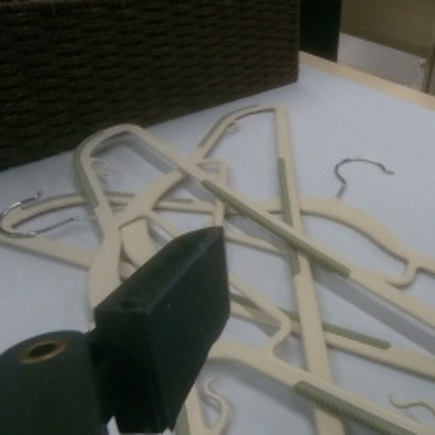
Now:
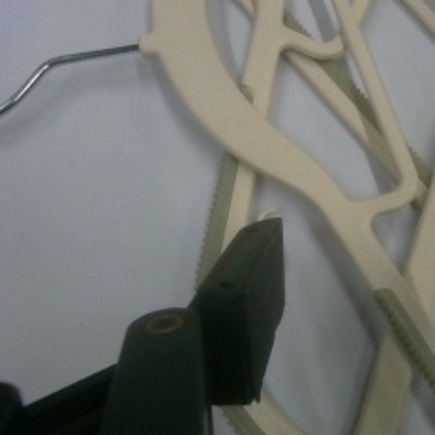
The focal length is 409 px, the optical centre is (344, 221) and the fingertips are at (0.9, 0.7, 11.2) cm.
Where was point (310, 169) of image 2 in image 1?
[224, 344]
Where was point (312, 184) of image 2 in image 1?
[229, 351]
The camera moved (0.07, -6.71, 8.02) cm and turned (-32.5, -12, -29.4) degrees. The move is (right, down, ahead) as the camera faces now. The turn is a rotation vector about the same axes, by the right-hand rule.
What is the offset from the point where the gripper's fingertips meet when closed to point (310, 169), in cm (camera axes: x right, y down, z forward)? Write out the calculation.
Match in image 1: (224, 344)
Lens distortion: small
With the camera's turn undone = (224, 344) rotated by (32.5, 12, 29.4) degrees = (325, 62)
Disparity in y = 62 − 169 = -107 px
Pixels from centre = 62 − 221 = -159 px
Depth = (focal length × move down − pixels from centre × move ahead) ÷ disparity = (409 × (-6.71) − (-159) × 8.02) ÷ (-107) = (-2744.39 − (-1275.18)) ÷ (-107) = -1469.21 ÷ (-107) = 13.7 cm
Right of the camera = (x − centre x) × depth ÷ focal length = (310 − 344) × 13.7 ÷ 409 = -1.1 cm
Down from the camera = (y − centre y) × depth ÷ focal length = (169 − 221) × 13.7 ÷ 409 = -1.7 cm
From the fingertips = (right, down, depth) − fingertips = (-1.1, -1.7, 13.7) − (0.9, 0.7, 11.2) = (-2.0, -2.4, 2.5) cm
Would closing now pinch that exact spot? no
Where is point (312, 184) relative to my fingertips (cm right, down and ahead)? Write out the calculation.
Match in image 1: (229, 351)
Lens distortion: small
With the camera's turn undone = (229, 351) rotated by (32.5, 12, 29.4) degrees = (327, 71)
Disparity in y = 71 − 184 = -113 px
Pixels from centre = 71 − 221 = -150 px
Depth = (focal length × move down − pixels from centre × move ahead) ÷ disparity = (409 × (-6.71) − (-150) × 8.02) ÷ (-113) = (-2744.39 − (-1203)) ÷ (-113) = -1541.39 ÷ (-113) = 13.6 cm
Right of the camera = (x − centre x) × depth ÷ focal length = (312 − 344) × 13.6 ÷ 409 = -1.1 cm
Down from the camera = (y − centre y) × depth ÷ focal length = (184 − 221) × 13.6 ÷ 409 = -1.2 cm
From the fingertips = (right, down, depth) − fingertips = (-1.1, -1.2, 13.6) − (0.9, 0.7, 11.2) = (-2.0, -1.9, 2.4) cm
Would closing now pinch that exact spot? no
